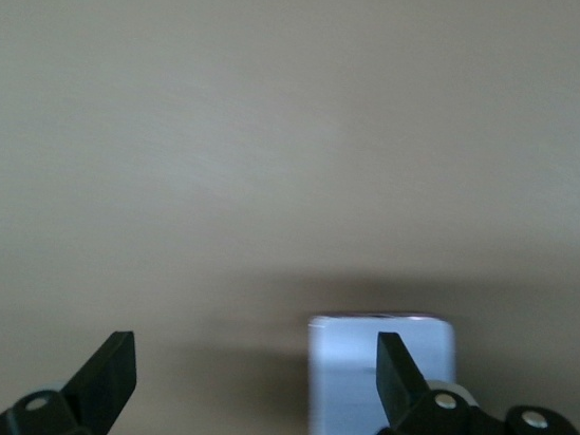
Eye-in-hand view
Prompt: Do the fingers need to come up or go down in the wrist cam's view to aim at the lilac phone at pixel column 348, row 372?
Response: Down.

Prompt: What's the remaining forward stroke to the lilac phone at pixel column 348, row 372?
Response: Close to 0.032 m.

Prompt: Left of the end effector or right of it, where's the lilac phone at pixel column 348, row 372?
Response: right

